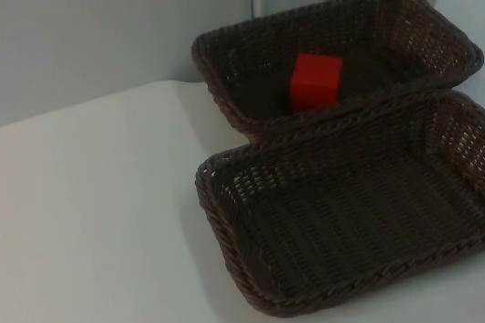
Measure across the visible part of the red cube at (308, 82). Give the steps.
Physical span ≈ 4.9 cm
Edge pixels: (291, 81), (337, 86)
Span in pixels = √((337 − 291)² + (86 − 81)²) = 46 px
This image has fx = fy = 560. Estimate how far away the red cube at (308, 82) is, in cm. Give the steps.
Depth = focal length × physical span ÷ span in pixels = 560 × 4.9 ÷ 46 = 59.7 cm
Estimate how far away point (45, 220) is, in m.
0.576
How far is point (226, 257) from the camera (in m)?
0.461
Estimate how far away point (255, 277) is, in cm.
44.5
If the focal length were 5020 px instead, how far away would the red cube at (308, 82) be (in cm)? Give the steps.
Depth = focal length × physical span ÷ span in pixels = 5020 × 4.9 ÷ 46 = 534.7 cm
